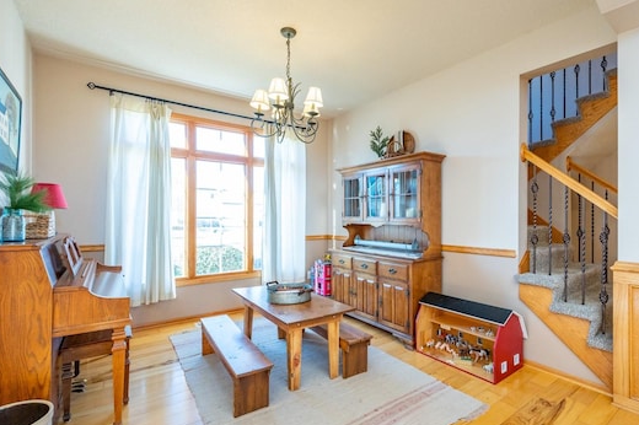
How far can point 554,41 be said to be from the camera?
2535 millimetres

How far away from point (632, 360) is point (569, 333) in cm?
41

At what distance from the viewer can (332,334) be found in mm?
2494

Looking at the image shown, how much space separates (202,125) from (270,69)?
1317 mm

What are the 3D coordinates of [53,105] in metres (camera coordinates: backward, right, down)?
(-3.46, -2.65, -1.07)

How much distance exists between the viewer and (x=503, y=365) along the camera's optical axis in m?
2.40

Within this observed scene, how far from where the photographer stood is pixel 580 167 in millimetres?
3217

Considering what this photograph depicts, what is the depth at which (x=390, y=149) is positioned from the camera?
12.4 ft

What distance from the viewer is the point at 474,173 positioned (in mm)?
3052

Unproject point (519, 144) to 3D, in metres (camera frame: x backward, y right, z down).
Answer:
(-2.72, 1.78, -0.60)

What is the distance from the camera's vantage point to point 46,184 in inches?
100

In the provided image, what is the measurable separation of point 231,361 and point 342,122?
381 centimetres

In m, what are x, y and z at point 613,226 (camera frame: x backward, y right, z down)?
(-3.51, 3.48, 0.17)

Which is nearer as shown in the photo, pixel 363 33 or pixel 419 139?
pixel 363 33

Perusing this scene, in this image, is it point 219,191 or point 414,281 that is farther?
point 219,191

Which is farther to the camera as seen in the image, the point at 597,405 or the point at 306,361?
the point at 306,361

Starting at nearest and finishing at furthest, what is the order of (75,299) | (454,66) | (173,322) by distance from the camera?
1. (75,299)
2. (454,66)
3. (173,322)

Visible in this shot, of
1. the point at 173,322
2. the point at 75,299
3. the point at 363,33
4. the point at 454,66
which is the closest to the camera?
the point at 75,299

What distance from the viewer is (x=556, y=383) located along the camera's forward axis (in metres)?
2.28

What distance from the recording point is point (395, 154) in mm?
3733

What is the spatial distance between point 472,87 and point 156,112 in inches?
135

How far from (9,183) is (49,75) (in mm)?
1908

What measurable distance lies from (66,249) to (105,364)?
1.14 metres
